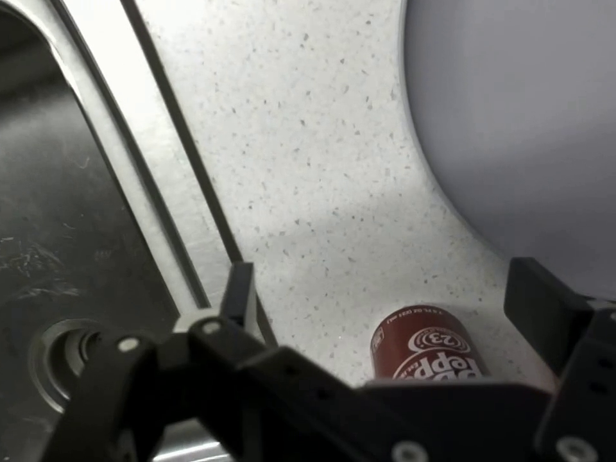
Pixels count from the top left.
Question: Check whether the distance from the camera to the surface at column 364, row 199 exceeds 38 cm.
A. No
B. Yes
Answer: A

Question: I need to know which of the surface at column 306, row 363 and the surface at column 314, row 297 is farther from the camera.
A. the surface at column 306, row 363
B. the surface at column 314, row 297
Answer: B

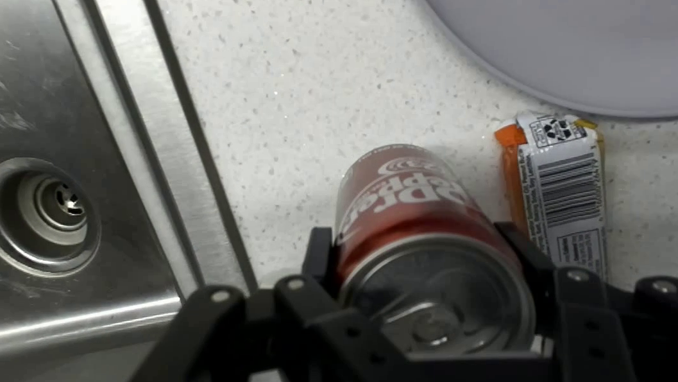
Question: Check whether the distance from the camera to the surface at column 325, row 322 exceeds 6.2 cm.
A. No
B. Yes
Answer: B

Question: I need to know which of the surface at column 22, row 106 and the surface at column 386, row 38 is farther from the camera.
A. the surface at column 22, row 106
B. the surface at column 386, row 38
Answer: A

